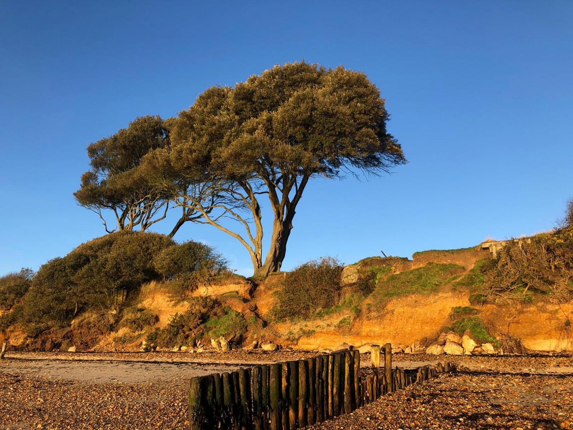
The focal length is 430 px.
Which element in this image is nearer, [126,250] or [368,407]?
[368,407]

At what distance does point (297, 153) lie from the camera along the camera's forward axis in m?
25.8

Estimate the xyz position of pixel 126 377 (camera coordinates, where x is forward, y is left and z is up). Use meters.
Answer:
(14.94, 5.55, -5.63)

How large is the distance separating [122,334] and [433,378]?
20699 mm

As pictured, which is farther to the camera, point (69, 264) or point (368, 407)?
point (69, 264)

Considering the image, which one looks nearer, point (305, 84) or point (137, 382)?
point (137, 382)

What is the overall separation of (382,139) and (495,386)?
20.7 metres

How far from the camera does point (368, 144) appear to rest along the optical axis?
27.4 meters

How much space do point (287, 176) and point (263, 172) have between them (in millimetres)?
1552

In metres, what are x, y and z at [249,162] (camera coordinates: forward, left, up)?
(26.61, 2.27, 3.24)

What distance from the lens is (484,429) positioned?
8023 mm

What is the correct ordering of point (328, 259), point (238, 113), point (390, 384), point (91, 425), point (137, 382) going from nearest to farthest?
1. point (91, 425)
2. point (390, 384)
3. point (137, 382)
4. point (328, 259)
5. point (238, 113)

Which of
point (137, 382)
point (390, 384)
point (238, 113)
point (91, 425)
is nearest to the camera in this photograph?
point (91, 425)

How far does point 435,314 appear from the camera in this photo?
19.3m

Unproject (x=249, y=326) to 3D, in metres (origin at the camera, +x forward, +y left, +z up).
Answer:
(23.66, 2.06, -6.16)

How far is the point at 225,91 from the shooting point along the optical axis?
29703mm

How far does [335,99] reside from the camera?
26.3m

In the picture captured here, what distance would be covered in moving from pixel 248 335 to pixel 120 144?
90.8 ft

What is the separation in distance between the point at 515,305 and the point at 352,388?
11.0m

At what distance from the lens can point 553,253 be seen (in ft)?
58.9

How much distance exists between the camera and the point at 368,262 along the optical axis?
79.3ft

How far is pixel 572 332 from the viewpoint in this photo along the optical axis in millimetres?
16109

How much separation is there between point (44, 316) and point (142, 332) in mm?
8143
